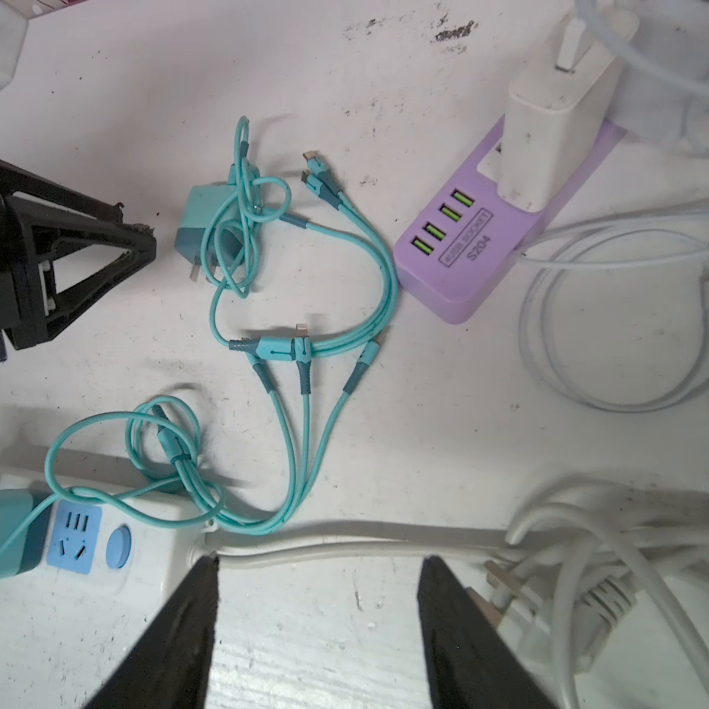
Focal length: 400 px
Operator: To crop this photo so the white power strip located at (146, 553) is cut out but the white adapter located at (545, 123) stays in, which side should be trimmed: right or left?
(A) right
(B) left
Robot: B
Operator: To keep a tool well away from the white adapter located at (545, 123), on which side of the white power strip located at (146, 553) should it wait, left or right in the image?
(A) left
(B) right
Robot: A
